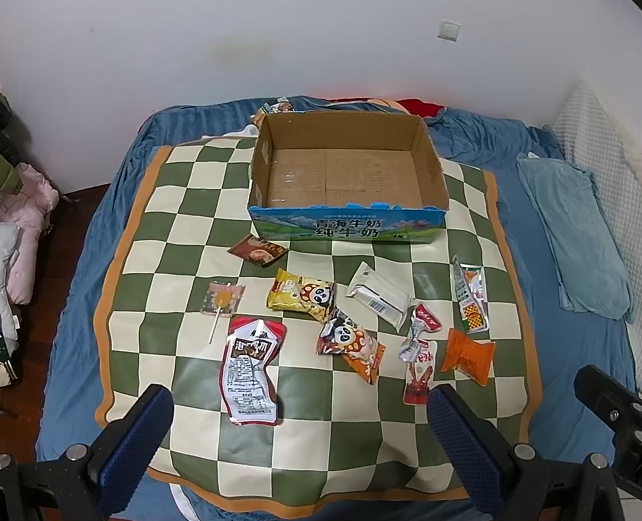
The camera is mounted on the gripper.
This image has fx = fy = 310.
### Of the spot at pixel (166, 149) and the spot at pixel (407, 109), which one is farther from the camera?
spot at pixel (407, 109)

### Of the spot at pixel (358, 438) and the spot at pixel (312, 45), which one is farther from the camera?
spot at pixel (312, 45)

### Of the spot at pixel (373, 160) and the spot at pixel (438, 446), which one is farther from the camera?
spot at pixel (373, 160)

